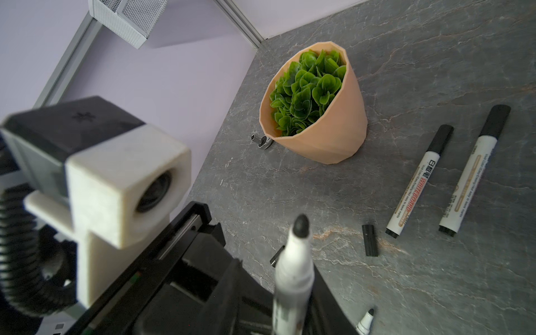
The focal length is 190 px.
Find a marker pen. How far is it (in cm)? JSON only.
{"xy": [395, 226], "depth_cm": 21.5}
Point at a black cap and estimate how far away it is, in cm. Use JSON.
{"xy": [438, 144], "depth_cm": 21.8}
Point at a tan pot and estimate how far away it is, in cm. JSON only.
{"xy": [328, 142], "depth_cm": 23.5}
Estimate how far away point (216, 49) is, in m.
0.641
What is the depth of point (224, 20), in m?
0.640
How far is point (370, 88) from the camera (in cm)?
31.6
